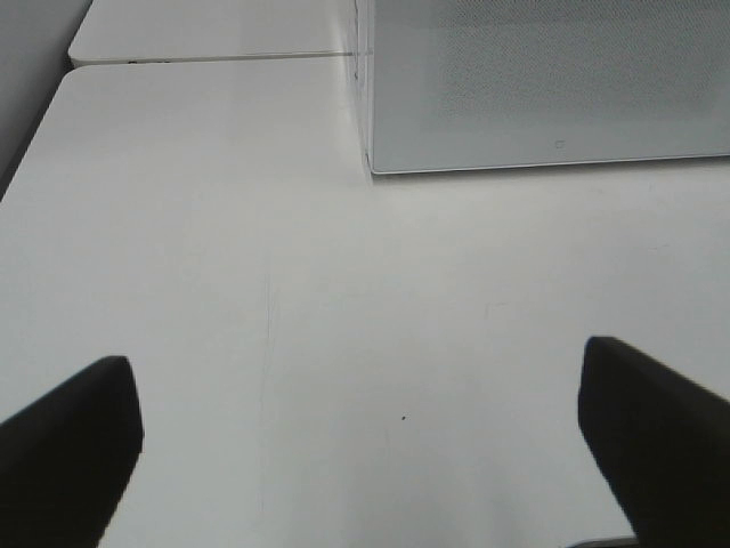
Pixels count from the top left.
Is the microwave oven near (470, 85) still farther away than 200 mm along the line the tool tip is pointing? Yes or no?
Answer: Yes.
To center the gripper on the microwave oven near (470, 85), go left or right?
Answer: Pretty sure it's right.
